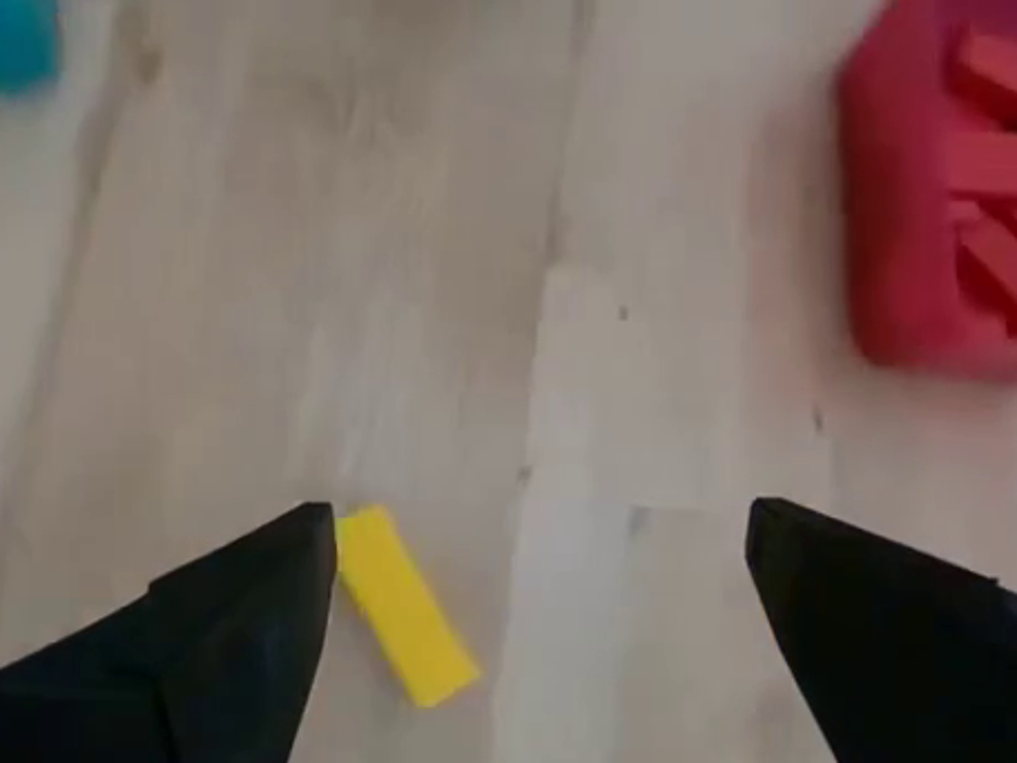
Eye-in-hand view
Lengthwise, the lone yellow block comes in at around 7.7cm.
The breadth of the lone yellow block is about 2.6cm.
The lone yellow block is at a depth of 26.4cm.
